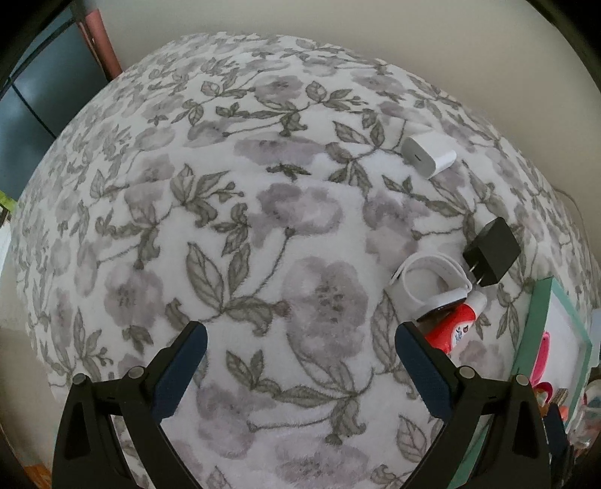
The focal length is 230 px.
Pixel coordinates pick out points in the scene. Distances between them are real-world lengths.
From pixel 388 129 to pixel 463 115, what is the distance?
0.160 m

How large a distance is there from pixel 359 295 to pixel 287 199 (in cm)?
9.2

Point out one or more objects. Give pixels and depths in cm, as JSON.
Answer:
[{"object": "white charger cube", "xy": [428, 155], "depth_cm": 16.6}, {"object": "floral blanket", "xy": [263, 233], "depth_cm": 17.1}, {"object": "white smartwatch", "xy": [428, 286], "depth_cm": 16.0}, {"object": "small red bottle", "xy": [456, 329], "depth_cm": 13.0}, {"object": "black plug adapter", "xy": [492, 257], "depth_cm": 13.9}]

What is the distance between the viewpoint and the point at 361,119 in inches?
8.12

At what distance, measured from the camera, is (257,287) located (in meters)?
0.161

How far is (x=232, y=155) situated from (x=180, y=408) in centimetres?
21.7

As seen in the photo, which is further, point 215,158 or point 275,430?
point 215,158

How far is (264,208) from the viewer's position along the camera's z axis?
0.177m

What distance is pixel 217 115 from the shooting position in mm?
213

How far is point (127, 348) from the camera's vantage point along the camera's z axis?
5.67 inches

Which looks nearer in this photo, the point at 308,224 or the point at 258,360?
the point at 258,360

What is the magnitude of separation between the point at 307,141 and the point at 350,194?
69 millimetres

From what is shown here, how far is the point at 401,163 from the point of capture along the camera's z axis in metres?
0.187

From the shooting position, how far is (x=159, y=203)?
0.590 feet

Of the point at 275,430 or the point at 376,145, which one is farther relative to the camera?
the point at 376,145

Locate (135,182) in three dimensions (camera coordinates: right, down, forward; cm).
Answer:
(-17.2, -7.9, 18.8)

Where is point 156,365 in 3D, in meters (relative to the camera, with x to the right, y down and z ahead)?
(-0.055, 0.040, 0.069)

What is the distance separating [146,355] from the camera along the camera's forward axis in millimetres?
143
